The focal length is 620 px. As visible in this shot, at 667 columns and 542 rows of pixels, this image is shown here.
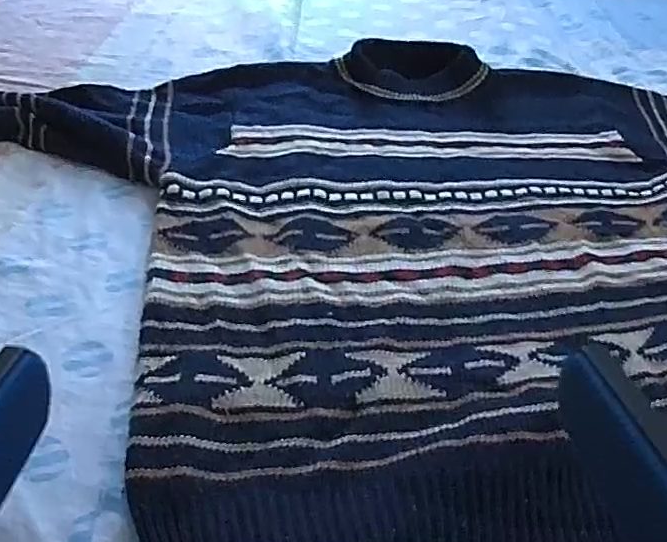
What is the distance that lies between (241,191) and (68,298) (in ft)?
0.513

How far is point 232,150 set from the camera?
50.2 cm

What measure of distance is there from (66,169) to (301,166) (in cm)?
20.6

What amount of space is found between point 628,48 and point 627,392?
83.0 centimetres

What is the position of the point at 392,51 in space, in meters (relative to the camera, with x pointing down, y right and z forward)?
(-0.234, 0.065, 0.626)

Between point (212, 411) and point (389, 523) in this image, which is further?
point (212, 411)

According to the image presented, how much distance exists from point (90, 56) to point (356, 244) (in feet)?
1.502

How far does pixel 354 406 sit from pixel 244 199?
203mm

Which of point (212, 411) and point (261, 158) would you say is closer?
point (212, 411)

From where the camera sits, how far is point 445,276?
397 millimetres

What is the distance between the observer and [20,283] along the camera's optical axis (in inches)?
14.87

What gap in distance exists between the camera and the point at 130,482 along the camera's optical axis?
0.864 ft

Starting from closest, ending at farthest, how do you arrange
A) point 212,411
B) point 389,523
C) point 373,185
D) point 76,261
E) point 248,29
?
point 389,523 → point 212,411 → point 76,261 → point 373,185 → point 248,29

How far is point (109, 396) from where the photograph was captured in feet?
1.048

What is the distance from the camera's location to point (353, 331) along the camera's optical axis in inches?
13.99

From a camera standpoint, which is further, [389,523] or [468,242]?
[468,242]

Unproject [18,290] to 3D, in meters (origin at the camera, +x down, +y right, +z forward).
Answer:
(0.019, -0.210, 0.373)

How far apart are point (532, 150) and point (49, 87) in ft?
1.676

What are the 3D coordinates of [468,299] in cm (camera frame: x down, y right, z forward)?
(1.9, 8.5, 38.0)

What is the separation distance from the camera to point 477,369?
329mm

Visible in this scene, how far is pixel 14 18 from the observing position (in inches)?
28.85

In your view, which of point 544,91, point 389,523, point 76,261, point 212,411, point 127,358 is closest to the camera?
point 389,523

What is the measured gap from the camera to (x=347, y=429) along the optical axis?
0.301 m
